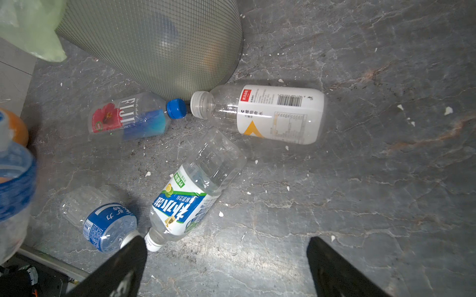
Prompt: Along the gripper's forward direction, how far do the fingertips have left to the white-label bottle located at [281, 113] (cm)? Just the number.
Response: 13.5

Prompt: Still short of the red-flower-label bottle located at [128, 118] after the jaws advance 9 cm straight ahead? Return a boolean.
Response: true

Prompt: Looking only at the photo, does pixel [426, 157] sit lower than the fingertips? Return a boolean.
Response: false

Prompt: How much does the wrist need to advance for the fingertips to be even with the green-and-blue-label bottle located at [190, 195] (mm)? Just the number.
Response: 110

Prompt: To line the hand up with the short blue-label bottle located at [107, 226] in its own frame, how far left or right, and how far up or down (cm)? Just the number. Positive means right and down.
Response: -19.0, 12.9

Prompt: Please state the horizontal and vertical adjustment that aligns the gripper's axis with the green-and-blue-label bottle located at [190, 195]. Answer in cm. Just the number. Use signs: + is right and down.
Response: -5.3, 6.3

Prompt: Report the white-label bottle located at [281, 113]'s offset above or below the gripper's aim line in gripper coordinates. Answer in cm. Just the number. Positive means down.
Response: -3.4

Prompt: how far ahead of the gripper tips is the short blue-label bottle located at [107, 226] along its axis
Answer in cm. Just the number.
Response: 11.7

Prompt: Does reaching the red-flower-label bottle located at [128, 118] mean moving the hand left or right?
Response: left

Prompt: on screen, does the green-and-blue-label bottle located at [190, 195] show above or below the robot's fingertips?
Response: above

